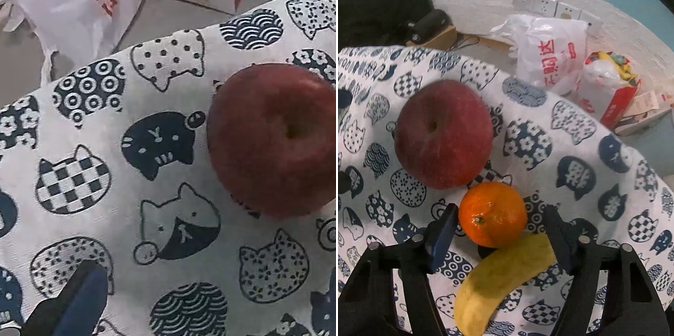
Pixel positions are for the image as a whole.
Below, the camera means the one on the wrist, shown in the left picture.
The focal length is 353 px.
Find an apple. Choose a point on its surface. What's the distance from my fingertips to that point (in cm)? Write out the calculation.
Where the fingertips would meet: pixel (215, 262), depth ~ 13.1 cm
Apple: pixel (280, 138), depth ~ 14.0 cm
Forward = object depth - fingertip depth = 14.0 - 13.1 = 0.9 cm
Right of the fingertips ~ 2.6 cm
Down from the fingertips ~ -4.8 cm
Straight-line distance = sqrt(forward**2 + right**2 + down**2) = sqrt(0.9**2 + 2.6**2 + (-4.8)**2) = 5.5 cm
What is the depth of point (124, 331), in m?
0.158
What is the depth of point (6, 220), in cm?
15.9
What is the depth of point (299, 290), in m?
0.185
